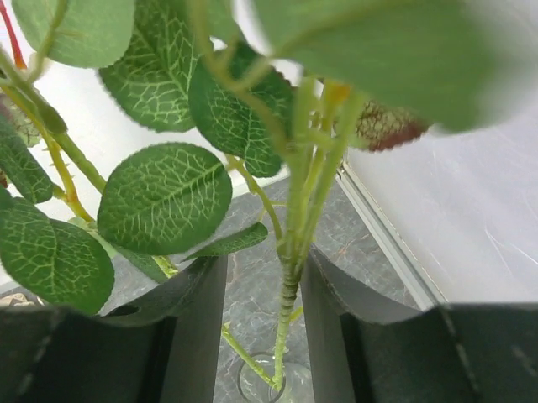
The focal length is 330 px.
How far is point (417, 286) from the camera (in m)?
0.449
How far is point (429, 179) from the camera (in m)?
0.393
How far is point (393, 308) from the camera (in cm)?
7.4
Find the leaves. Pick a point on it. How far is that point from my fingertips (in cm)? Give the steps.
Where the fingertips would meet: at (263, 248), depth ≈ 14.9 cm
Leaves: at (165, 196), depth ≈ 10.3 cm
Ahead = object depth - fingertip depth = 10.3 - 14.9 = -4.6 cm
Right of the fingertips ≈ -3.0 cm
Down from the fingertips ≈ -2.2 cm
Distance = √(ahead² + right² + down²) = √((-4.6)² + (-3.0)² + (-2.2)²) = 5.9 cm
